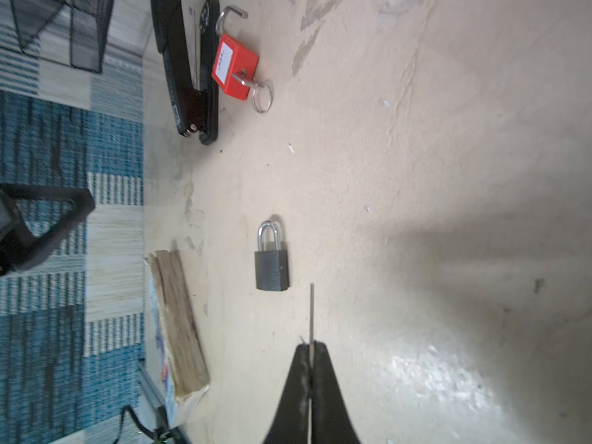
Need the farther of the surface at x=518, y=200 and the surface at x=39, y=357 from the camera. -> surface at x=39, y=357
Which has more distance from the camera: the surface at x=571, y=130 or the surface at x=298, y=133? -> surface at x=298, y=133
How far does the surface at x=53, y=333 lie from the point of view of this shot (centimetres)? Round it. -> 56
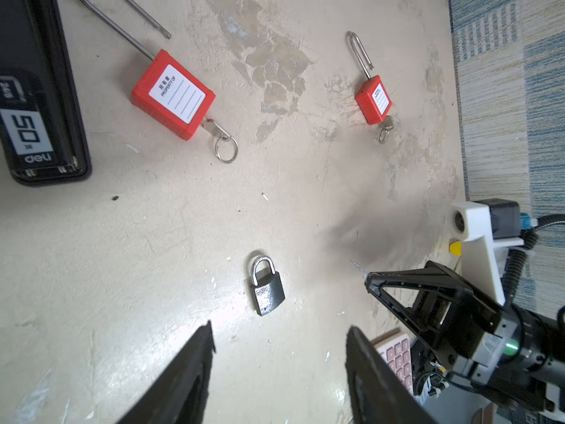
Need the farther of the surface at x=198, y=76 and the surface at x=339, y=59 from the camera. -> surface at x=339, y=59
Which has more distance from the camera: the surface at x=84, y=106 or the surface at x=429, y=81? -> surface at x=429, y=81
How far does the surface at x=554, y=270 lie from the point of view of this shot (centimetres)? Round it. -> 54
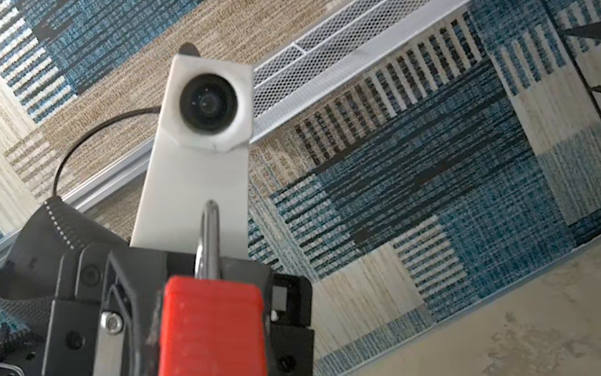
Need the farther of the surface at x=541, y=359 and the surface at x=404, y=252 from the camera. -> surface at x=404, y=252
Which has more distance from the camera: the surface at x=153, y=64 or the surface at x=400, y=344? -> surface at x=400, y=344
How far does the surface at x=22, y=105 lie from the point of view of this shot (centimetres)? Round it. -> 59
